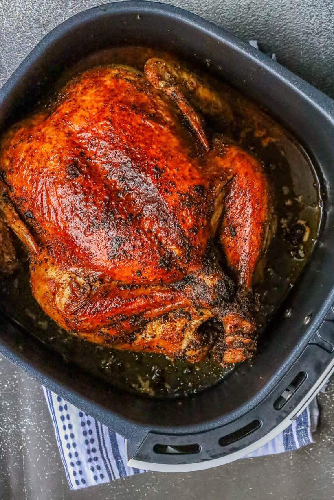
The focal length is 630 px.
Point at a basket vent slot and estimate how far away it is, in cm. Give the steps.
Location: (176, 449)
Opposite edges: (153, 449), (200, 449)
Span in pixels = 200 - 153 = 47 px
True span ≈ 3.9 cm
Depth = focal length * true span / span in pixels = 630 * 3.9 / 47 = 52.3 cm
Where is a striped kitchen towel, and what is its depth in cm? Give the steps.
Location: (109, 449)
Opposite edges: (59, 445), (311, 435)
Span in pixels = sqrt((311 - 59)^2 + (445 - 435)^2) = 252 px
True span ≈ 23.7 cm
Depth = focal length * true span / span in pixels = 630 * 23.7 / 252 = 59.2 cm
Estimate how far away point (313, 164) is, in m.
0.562
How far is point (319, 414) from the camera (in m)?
0.593
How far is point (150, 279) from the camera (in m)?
0.484
